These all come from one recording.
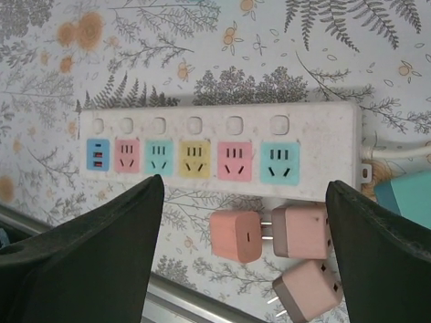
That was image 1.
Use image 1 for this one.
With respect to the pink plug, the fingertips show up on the left side of the frame.
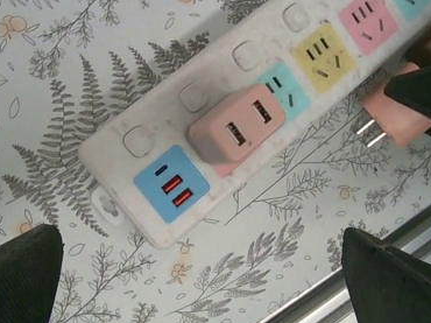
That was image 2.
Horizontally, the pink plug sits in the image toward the right.
